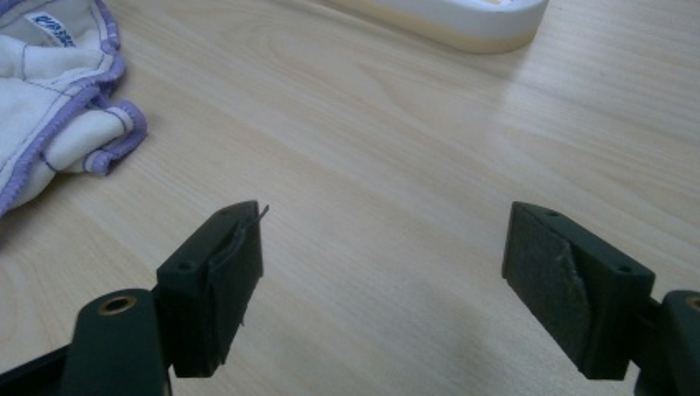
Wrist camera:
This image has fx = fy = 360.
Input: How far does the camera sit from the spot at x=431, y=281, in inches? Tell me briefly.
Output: In this image, the depth of the spot at x=431, y=281 is roughly 5.3 inches.
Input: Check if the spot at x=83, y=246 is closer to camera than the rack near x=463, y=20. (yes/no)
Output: Yes
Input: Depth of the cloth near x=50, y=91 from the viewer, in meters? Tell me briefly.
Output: From the viewpoint of this photo, the cloth near x=50, y=91 is 0.181 meters away.
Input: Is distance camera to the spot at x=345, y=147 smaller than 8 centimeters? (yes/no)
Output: No
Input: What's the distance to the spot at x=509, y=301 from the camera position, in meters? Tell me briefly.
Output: From the lens, the spot at x=509, y=301 is about 0.128 meters away.
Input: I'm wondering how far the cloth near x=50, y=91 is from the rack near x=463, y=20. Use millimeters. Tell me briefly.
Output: The distance separating the rack near x=463, y=20 and the cloth near x=50, y=91 is roughly 218 millimeters.
